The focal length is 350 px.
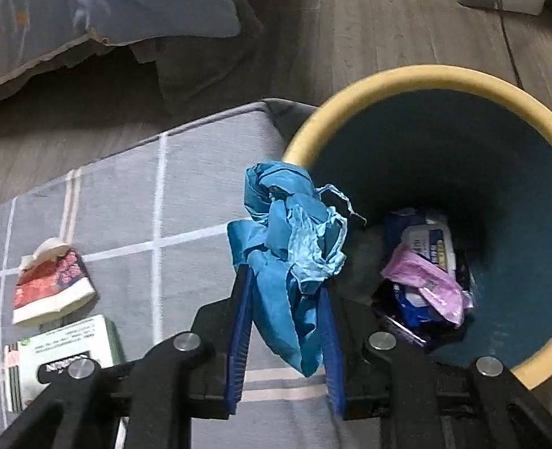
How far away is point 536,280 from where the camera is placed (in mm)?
256

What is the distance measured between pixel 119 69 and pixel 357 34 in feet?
1.981

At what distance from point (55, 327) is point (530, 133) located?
470 millimetres

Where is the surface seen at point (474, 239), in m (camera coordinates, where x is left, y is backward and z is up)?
(-0.253, -0.393, -0.024)

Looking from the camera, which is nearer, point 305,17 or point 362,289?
point 362,289

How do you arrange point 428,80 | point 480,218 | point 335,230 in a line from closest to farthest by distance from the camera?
point 335,230
point 428,80
point 480,218

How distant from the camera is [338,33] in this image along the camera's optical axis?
642 millimetres

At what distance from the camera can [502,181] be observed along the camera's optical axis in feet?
0.976

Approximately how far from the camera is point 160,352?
76 millimetres

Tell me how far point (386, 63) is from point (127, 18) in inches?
18.62

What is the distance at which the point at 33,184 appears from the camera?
71.2 cm

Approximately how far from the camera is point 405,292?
36.7 cm

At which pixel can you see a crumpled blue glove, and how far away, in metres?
[290, 236], 0.113 metres

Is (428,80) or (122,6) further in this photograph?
(122,6)

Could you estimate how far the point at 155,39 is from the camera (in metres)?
0.521

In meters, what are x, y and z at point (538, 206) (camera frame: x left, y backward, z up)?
(-0.243, -0.254, 0.011)

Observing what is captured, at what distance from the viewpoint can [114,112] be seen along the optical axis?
718 millimetres

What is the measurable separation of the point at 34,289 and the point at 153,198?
158 millimetres
